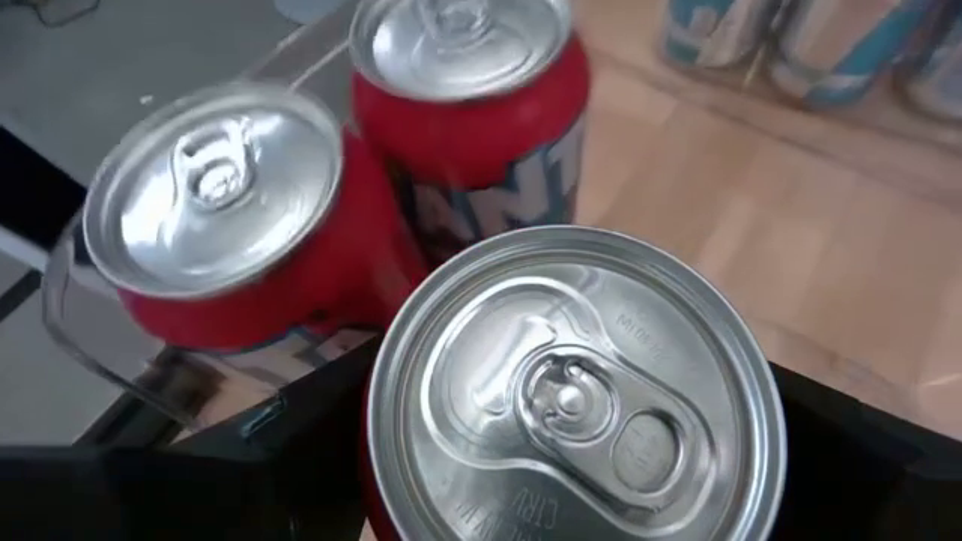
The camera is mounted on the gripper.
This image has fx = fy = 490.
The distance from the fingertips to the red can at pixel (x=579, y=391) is 4.8 cm.
